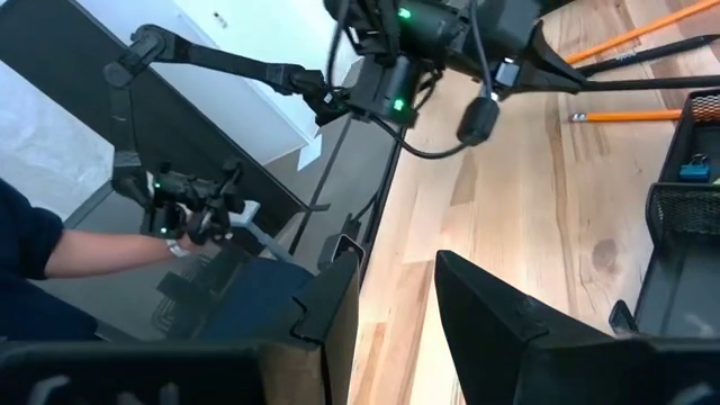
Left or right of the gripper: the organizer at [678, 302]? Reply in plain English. To center on the organizer at [678, 302], the arm must translate right.
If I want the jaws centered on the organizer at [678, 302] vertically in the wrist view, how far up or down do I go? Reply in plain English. On the wrist cam picture, the organizer at [678, 302] is away from where the fingers aim, vertically, by 8.6cm down.
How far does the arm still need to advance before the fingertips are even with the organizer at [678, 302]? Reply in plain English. For the fingertips to be even with the organizer at [678, 302], the arm must advance 10.1cm.
